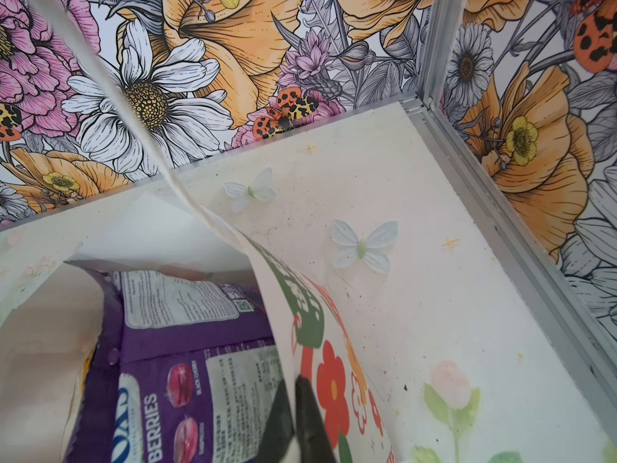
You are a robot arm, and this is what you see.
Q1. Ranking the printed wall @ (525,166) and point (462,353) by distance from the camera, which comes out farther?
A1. the printed wall @ (525,166)

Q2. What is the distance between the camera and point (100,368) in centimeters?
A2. about 10.9 cm

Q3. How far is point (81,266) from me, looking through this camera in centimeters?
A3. about 14.8 cm

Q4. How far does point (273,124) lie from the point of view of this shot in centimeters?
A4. about 59.8 cm

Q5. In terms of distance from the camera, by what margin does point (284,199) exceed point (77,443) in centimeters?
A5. about 40.4 cm

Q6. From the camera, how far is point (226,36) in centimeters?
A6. about 45.0 cm

